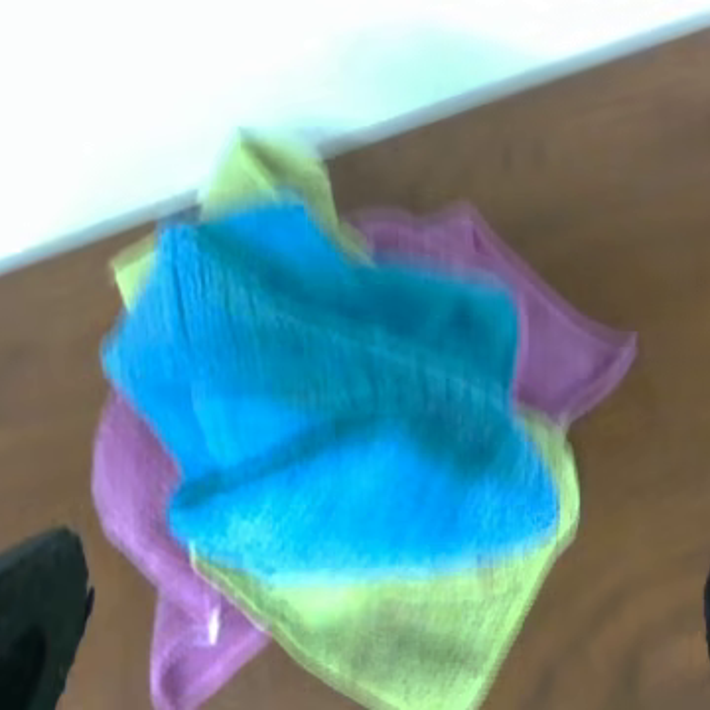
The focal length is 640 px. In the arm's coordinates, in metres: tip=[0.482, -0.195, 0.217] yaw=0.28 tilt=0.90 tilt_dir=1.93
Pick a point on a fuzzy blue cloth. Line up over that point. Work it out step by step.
Fuzzy blue cloth: at (308, 367)
Where the gripper would land: (443, 644)
Error right in the picture ≈ -0.040 m
Error up in the picture ≈ 0.083 m
Picture right, in the arm's axes = (cos(yaw), sin(yaw)) = (cos(0.28), sin(0.28)) = (0.961, 0.276)
Picture up, in the arm's axes = (-sin(yaw), cos(yaw)) = (-0.276, 0.961)
Move = error right × picture right + error up × picture up = -0.040 × (0.961, 0.276) + 0.083 × (-0.276, 0.961) = (-0.061, 0.069) m
New position = tip + move = (0.482, -0.195) + (-0.061, 0.069) = (0.421, -0.126) m
Distance to move = √((-0.061)² + 0.069²) = 0.092 m
Lined up before moving (within 0.02 m)? 0.092 ≥ 0.02, so no
